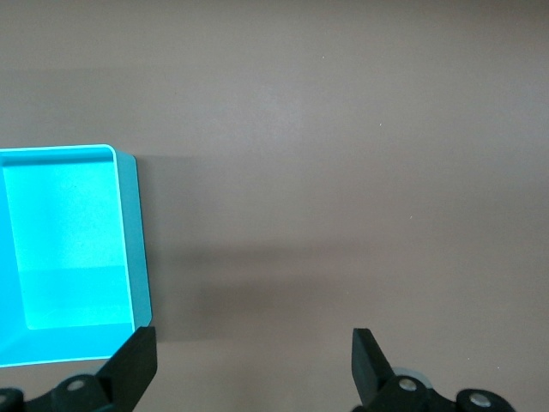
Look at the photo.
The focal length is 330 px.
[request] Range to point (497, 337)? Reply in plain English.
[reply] From the look of it, point (497, 337) is 25.2 inches from the camera.
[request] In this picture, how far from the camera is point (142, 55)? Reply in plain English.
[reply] From the viewpoint of this photo, point (142, 55) is 21.4 inches away.
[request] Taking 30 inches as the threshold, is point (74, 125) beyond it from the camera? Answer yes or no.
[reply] no
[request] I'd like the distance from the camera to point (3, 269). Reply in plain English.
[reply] Point (3, 269) appears at a camera distance of 21.5 inches.
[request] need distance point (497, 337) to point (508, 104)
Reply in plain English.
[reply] Point (497, 337) and point (508, 104) sit about 17.3 inches from each other.
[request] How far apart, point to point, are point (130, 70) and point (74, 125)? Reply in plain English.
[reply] As the crow flies, point (130, 70) to point (74, 125) is 5.2 inches.
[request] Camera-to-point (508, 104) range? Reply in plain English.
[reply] Point (508, 104) sits 23.0 inches from the camera.
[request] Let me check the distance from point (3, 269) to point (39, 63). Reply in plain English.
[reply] As the crow flies, point (3, 269) to point (39, 63) is 13.5 inches.
